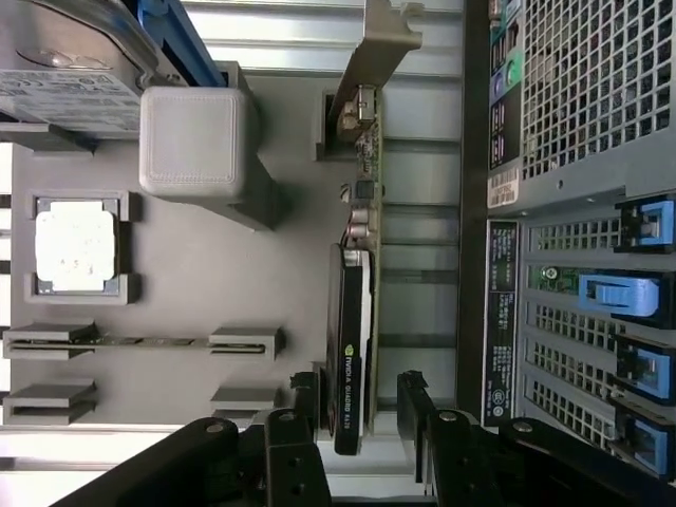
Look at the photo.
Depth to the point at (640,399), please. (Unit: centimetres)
~12 cm
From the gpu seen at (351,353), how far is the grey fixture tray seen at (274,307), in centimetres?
~9 cm
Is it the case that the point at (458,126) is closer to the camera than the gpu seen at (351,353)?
No
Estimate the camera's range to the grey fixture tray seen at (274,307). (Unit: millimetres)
~249 mm
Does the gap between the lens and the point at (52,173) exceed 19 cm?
Yes
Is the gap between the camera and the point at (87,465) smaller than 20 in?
Yes
